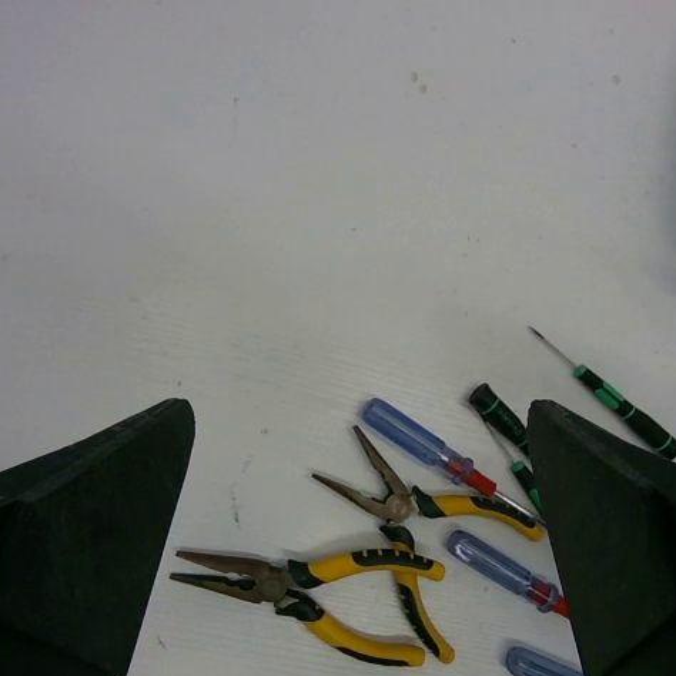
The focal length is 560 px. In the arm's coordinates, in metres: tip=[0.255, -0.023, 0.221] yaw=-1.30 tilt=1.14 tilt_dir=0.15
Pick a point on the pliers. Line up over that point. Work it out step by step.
Pliers: at (280, 585)
Going straight down, the gripper lands at: (282, 454)
Offset right in the picture ~ 0.000 m
Offset up in the picture ~ -0.077 m
Picture right, in the arm's axes = (cos(yaw), sin(yaw)) = (cos(-1.30), sin(-1.30)) = (0.267, -0.964)
Picture up, in the arm's axes = (-sin(yaw), cos(yaw)) = (0.964, 0.267)
Move = offset right * picture right + offset up * picture up = 0.000 * (0.267, -0.964) + (-0.077) * (0.964, 0.267) = (-0.074, -0.021) m
Target = tip + move = (0.255, -0.023) + (-0.074, -0.021) = (0.181, -0.044) m
Length of the move = sqrt((-0.074)**2 + (-0.021)**2) = 0.077 m
Lined up to begin with (within 0.02 m)? 0.077 >= 0.02, so no
